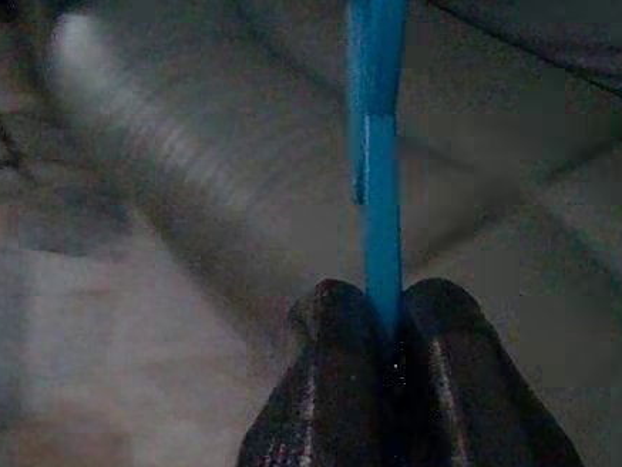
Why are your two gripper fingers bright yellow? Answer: My gripper fingers aren't bright yellow; they are dark, nearly black.
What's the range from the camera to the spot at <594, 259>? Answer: 42.8 centimeters
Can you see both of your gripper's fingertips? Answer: Yes, both fingertips are visible in the lower part of the view.
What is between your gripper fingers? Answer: A thin blue object
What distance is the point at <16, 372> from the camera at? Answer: 82.2 centimeters
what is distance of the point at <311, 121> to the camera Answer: 51.6 centimeters
